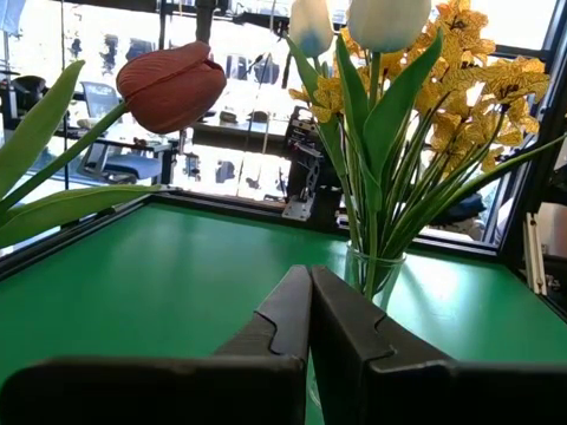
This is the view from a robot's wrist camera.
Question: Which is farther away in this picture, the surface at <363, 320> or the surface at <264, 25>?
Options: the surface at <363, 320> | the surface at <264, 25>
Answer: the surface at <264, 25>

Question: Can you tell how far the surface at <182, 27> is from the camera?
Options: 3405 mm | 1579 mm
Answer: 3405 mm

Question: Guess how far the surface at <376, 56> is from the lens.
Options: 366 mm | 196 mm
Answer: 196 mm

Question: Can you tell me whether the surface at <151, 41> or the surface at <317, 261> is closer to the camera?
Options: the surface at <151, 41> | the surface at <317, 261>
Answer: the surface at <317, 261>

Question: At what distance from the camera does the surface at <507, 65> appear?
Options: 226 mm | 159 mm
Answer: 226 mm

